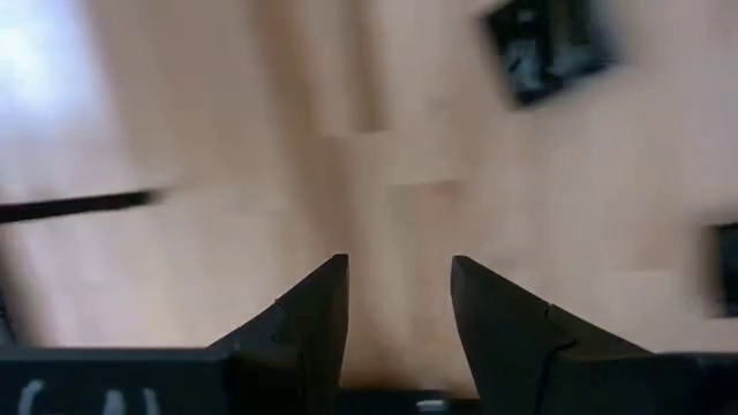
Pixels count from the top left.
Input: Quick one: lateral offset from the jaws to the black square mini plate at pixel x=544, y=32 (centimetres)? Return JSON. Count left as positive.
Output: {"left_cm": -9}
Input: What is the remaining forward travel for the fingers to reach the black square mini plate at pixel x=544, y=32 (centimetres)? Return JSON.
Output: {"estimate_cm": 14}
